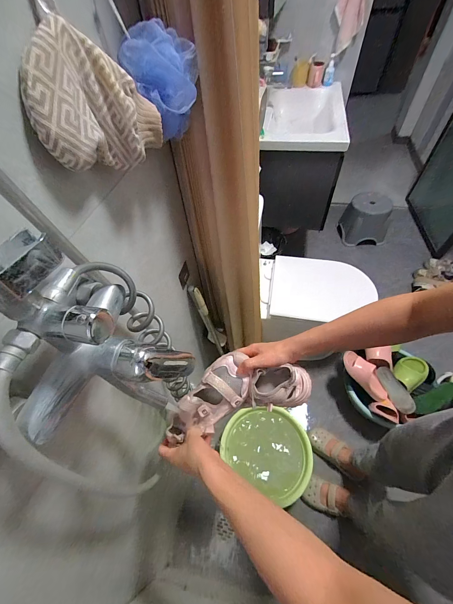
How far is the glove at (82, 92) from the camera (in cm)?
29.1
